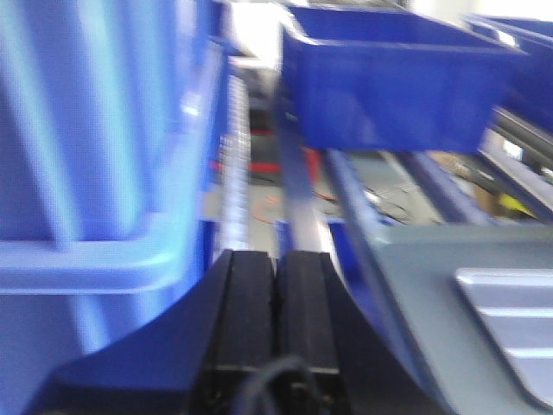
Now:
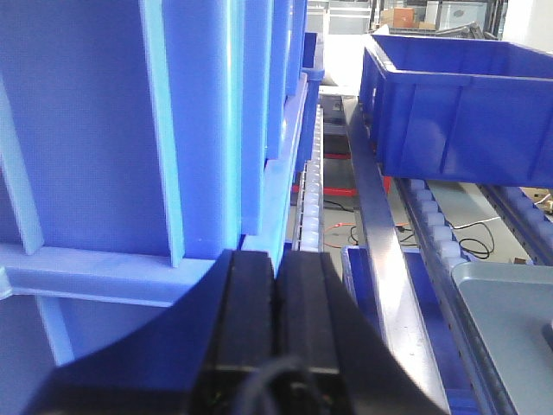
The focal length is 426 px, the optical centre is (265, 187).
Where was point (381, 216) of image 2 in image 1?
[304, 188]
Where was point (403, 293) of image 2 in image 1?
hidden
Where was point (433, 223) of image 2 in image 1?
[353, 191]
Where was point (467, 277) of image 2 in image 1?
[385, 240]
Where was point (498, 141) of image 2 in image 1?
[409, 109]
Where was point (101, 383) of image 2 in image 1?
on the gripper
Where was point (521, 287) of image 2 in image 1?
[434, 245]
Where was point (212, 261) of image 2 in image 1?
[107, 246]
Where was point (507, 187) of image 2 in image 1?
[418, 152]
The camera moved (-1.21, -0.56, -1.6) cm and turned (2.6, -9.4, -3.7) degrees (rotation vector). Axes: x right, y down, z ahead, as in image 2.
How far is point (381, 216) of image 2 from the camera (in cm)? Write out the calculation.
Same point in image 1: (304, 188)
Lens distortion: small
With the camera's turn undone = (304, 188) rotated by (-2.6, 9.4, 3.7) degrees = (375, 213)
Shift in x = 375 - 381 = -6 px, too small to triangulate
Depth by eye ≈ 55.1 cm
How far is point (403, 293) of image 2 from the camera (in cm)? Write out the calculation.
Same point in image 1: hidden, so can't triangulate
Depth by eye ≈ 42.6 cm
